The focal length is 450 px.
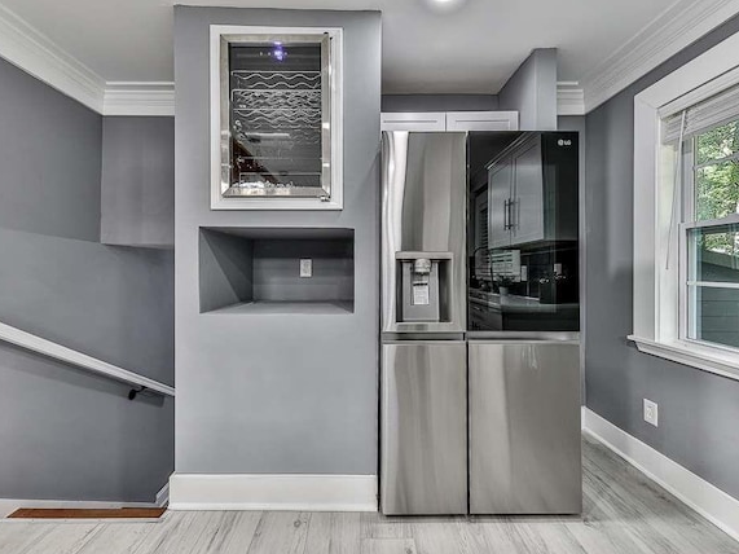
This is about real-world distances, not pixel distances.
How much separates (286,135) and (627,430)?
2597mm

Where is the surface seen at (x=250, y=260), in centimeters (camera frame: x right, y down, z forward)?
(-77, -11, 287)

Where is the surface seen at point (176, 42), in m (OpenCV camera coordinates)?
(-0.92, -1.12, 2.08)

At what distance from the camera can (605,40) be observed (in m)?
2.44

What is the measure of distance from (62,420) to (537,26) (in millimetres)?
3458

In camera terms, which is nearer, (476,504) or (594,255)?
(476,504)

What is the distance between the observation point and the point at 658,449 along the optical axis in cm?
250

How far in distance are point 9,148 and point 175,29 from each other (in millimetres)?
1111

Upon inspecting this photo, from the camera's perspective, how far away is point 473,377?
81.8 inches

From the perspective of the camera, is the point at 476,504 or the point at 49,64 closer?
the point at 476,504

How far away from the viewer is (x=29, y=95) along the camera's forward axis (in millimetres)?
2422

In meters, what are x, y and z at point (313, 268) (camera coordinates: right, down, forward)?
(-0.37, -0.06, 2.92)

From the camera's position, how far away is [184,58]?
2.10 m

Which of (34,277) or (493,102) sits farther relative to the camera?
(493,102)

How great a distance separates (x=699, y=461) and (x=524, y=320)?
1098 millimetres

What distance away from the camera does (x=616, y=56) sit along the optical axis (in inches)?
103

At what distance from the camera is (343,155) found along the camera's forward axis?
215 centimetres

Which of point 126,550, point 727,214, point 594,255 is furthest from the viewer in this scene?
point 594,255

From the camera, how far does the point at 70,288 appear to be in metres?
2.77

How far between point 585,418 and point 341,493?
198cm

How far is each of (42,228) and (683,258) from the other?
3.56m

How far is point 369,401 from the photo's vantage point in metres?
2.18

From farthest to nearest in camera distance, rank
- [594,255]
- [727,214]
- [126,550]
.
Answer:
[594,255] → [727,214] → [126,550]
